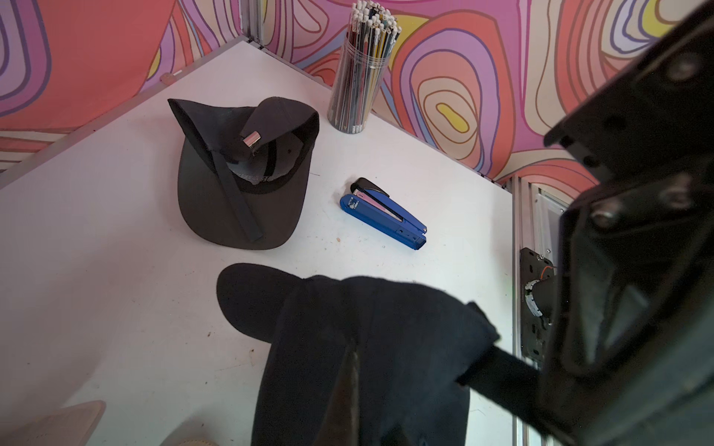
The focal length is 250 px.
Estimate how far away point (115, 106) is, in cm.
40.5
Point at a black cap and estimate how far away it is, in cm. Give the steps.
Location: (224, 169)
Endpoints: (178, 174), (308, 172)
Size in the image = sqrt((308 - 178)^2 + (174 - 172)^2) = 130 px
True size: about 17.3 cm
Distance = focal length * true size / size in the image = 250 * 17.3 / 130 = 33.3 cm
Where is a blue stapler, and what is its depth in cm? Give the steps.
Location: (370, 205)
Endpoints: (351, 192), (425, 241)
Size in the image = sqrt((425 - 351)^2 + (241 - 192)^2) = 89 px
True size: about 14.4 cm
Distance = focal length * true size / size in the image = 250 * 14.4 / 89 = 40.4 cm
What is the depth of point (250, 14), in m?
0.58
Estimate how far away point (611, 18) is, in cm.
38.9
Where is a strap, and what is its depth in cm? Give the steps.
Location: (239, 206)
Endpoints: (212, 151), (256, 240)
Size in the image = sqrt((256 - 212)^2 + (240 - 151)^2) = 99 px
True size: about 13.2 cm
Distance = focal length * true size / size in the image = 250 * 13.2 / 99 = 33.3 cm
